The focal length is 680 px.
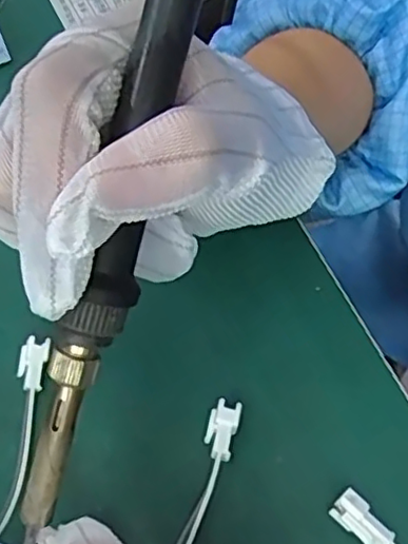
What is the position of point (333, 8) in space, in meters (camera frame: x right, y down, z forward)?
(0.055, -0.111, 0.285)

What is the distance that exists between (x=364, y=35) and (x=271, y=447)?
0.171 meters

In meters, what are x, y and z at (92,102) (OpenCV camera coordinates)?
(-0.026, -0.040, 0.156)

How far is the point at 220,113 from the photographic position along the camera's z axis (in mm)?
168

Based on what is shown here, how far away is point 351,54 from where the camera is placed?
0.290 metres

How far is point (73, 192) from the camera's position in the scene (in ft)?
0.504

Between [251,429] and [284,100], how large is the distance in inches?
4.47

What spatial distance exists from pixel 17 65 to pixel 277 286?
0.181 meters

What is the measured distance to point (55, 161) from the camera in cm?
15.5

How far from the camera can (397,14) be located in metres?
0.274

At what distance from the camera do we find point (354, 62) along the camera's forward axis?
0.956 ft

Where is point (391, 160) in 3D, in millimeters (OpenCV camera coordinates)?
(80, -48, 291)

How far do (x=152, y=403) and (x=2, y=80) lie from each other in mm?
186

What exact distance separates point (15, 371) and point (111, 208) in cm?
11.7

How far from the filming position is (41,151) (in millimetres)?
155

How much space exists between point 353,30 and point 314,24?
18 millimetres

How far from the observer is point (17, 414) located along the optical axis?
0.792ft

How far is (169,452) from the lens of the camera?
231 millimetres
